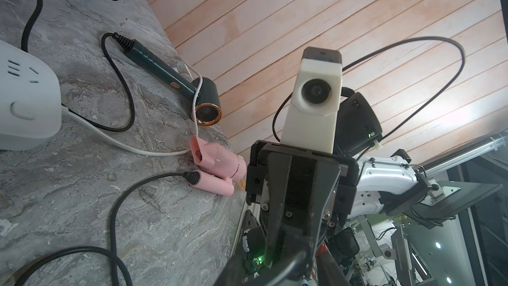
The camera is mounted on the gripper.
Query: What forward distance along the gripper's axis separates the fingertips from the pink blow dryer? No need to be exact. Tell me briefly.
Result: About 33 centimetres.
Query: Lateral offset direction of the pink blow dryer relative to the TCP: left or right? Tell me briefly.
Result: Going by the photo, left.
